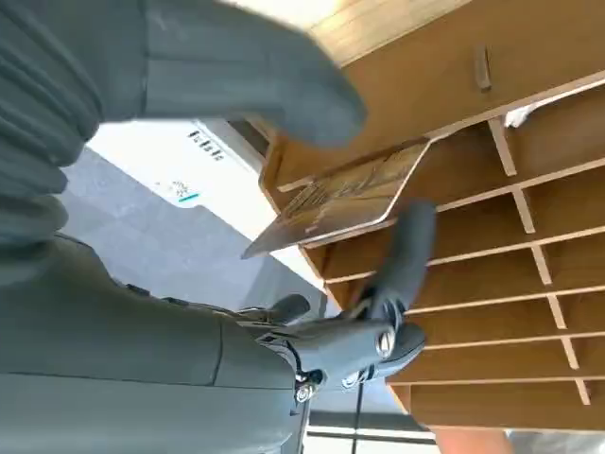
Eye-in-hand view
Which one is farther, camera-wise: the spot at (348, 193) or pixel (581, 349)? pixel (581, 349)
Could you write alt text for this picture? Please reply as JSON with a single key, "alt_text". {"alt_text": "A dark grey robot hand with its fingers spread near a thin, flat item at the edge of a brown wooden unit with rows of open compartments."}
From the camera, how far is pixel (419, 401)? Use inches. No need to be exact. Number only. 10
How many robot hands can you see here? There is one robot hand in view.
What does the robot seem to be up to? It seems to be putting a thin, flat item into a wooden rack of compartments or taking it out.
